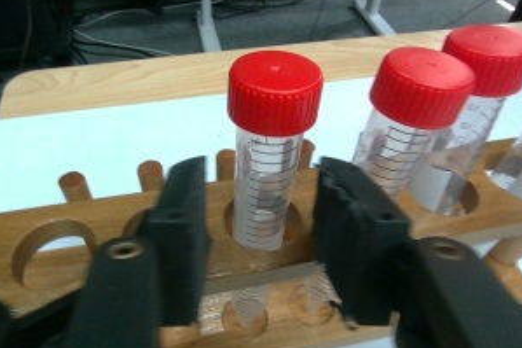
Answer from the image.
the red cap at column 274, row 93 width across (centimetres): 2.0
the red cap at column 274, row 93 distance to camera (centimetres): 7.7
